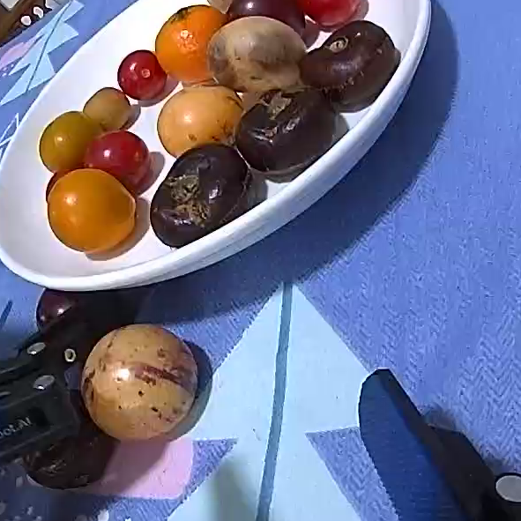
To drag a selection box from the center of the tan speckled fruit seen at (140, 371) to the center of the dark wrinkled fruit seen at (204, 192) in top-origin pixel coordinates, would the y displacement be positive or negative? negative
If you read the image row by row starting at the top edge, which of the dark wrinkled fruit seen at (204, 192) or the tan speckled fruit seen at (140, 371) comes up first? the dark wrinkled fruit
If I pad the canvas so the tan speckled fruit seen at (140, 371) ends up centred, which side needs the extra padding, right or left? left
